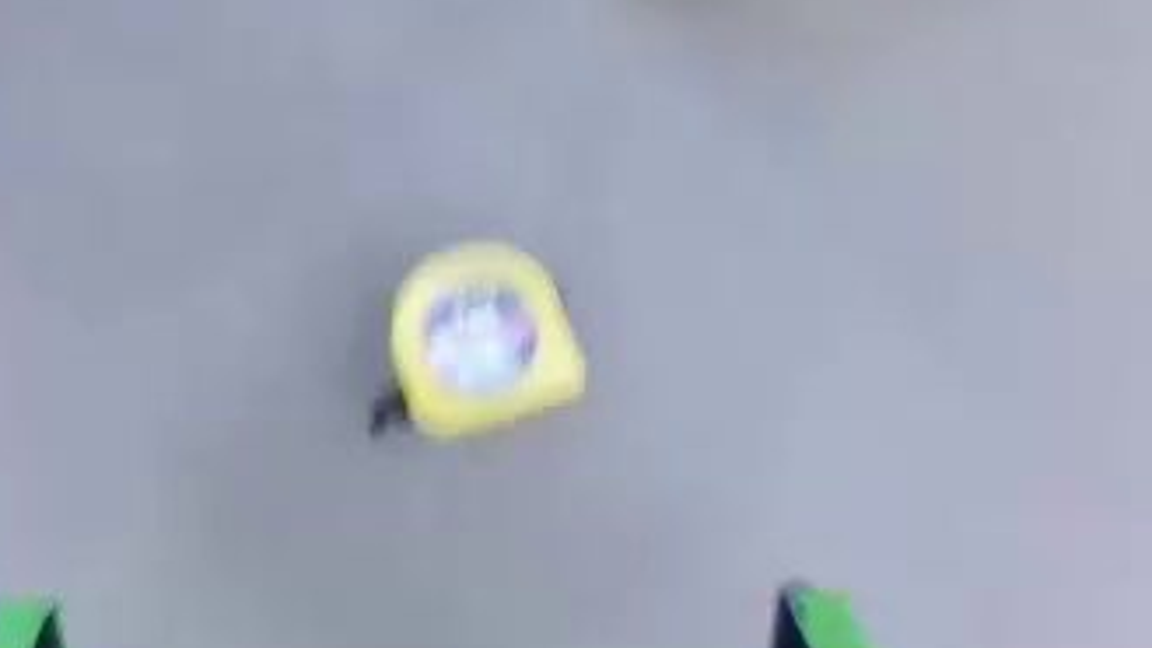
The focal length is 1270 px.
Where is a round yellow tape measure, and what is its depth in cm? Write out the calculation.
Position in the image: (484, 345)
Edges: (479, 243), (479, 432)
Size in the image = 432 − 243 = 189 px
True size ≈ 6.3 cm
Distance = focal length × true size / size in the image = 1270 × 6.3 / 189 = 42.3 cm
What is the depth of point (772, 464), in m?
0.44
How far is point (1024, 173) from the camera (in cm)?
44.4
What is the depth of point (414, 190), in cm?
44.6
